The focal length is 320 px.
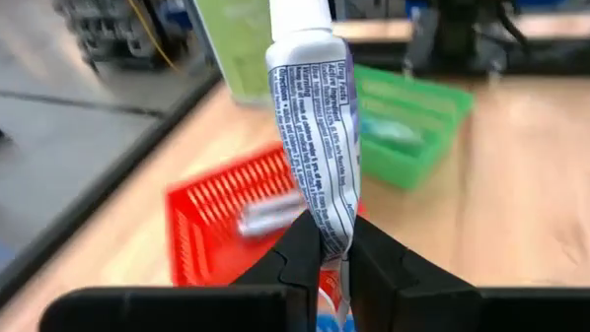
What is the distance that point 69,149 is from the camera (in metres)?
2.177

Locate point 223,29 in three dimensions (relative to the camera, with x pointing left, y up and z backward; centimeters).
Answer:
(8.9, 17.1, -40.1)

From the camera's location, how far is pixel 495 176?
0.305m

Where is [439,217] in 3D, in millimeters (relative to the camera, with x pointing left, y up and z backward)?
(-131, -47, -286)

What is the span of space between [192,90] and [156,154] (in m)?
0.133

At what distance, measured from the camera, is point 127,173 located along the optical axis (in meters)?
0.417

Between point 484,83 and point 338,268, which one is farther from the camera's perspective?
point 484,83

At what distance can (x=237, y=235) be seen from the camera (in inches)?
12.30

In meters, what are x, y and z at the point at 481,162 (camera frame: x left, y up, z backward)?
(-0.191, 0.004, -0.321)

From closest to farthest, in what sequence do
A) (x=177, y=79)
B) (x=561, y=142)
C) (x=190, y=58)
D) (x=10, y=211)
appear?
(x=561, y=142)
(x=10, y=211)
(x=177, y=79)
(x=190, y=58)

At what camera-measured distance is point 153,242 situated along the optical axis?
332 millimetres

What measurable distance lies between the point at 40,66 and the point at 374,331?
14.788 feet

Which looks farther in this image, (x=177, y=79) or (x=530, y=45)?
(x=177, y=79)

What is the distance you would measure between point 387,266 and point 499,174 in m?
0.300

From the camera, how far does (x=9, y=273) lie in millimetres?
318

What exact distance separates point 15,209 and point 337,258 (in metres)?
2.356

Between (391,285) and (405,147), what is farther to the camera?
(405,147)

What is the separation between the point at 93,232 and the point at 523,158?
1.528 ft

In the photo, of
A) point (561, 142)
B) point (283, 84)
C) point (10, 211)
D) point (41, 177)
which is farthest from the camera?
point (41, 177)

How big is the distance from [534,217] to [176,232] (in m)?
0.307

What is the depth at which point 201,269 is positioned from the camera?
27.9 centimetres

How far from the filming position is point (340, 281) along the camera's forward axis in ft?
0.315

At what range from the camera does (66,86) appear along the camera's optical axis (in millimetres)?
2985
